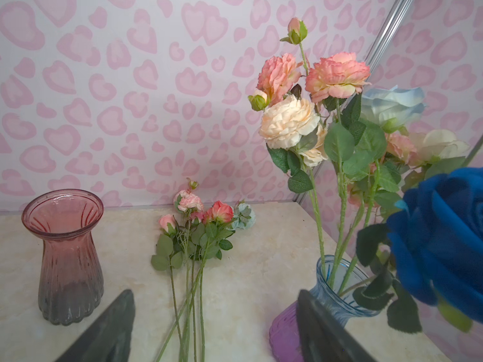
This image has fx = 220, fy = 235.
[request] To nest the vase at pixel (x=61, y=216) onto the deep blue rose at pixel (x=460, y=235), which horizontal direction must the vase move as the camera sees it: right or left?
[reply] Right
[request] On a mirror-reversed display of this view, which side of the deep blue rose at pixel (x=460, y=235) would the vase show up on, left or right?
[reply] Right
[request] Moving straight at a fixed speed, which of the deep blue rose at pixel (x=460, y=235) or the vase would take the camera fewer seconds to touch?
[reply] The deep blue rose
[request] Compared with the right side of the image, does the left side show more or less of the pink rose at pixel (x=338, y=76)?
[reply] Less
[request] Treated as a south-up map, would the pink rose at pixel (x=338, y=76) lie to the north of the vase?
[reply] No
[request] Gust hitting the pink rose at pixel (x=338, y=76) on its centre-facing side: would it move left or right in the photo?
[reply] Right
